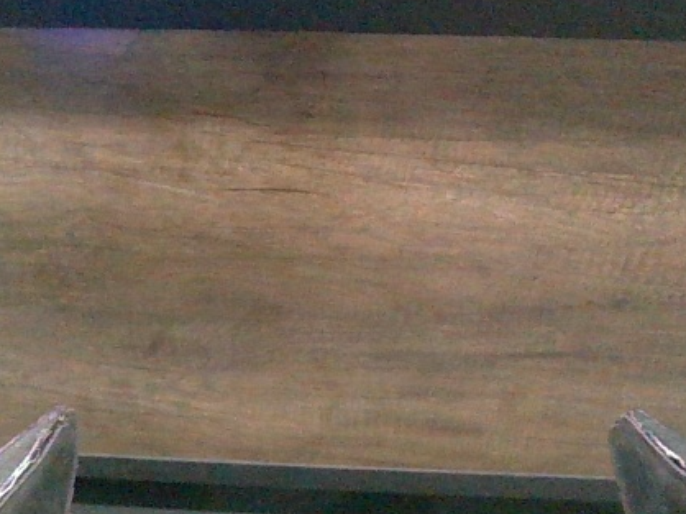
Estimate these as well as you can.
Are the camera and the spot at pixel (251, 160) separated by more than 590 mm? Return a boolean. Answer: False
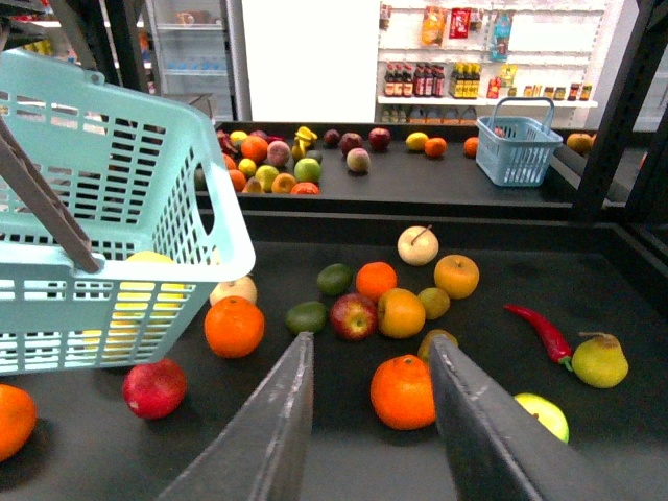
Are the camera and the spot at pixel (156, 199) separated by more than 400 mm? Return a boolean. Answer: True
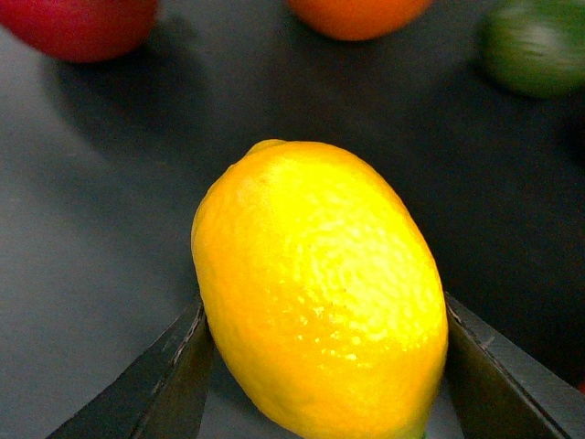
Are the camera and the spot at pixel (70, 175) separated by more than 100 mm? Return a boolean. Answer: True
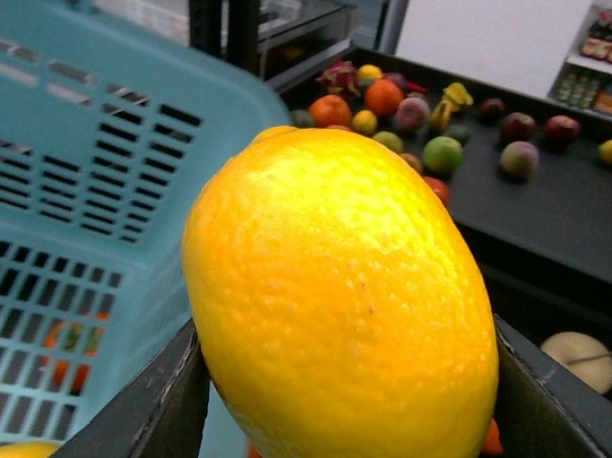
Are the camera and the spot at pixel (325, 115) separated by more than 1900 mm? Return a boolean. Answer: False
